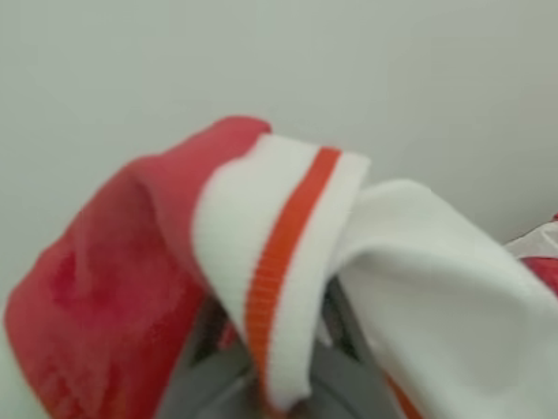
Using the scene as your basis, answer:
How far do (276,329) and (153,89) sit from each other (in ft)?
2.07

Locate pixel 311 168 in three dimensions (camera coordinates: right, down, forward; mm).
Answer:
(5, -6, 98)

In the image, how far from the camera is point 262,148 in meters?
0.10

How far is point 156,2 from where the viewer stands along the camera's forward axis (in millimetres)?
651

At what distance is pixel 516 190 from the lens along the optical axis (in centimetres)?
120.1

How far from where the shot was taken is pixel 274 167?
0.314ft

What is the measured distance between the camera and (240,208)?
3.50 inches

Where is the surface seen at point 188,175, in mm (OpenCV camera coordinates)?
(-13, -5, 95)

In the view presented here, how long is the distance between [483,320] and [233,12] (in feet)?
2.13

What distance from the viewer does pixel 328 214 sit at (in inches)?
3.54

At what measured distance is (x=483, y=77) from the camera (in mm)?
1026

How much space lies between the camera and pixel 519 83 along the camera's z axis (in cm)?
109.2

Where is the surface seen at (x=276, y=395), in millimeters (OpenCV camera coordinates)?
(0, 22, 80)

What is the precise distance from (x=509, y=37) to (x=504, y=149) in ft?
0.62

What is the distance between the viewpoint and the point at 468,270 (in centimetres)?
10.4
